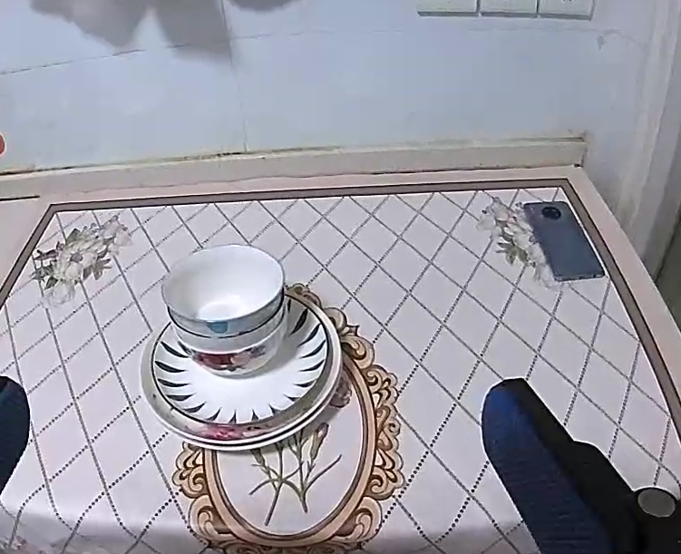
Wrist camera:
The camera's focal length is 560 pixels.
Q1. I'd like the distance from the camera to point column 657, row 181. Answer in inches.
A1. 28.9 in.

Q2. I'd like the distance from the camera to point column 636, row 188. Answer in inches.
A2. 30.0 in.

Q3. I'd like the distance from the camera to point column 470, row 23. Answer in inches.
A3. 28.2 in.

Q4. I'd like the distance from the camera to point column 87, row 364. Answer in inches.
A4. 23.4 in.

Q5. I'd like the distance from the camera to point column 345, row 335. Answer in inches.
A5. 24.8 in.

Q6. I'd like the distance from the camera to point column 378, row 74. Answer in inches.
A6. 30.2 in.

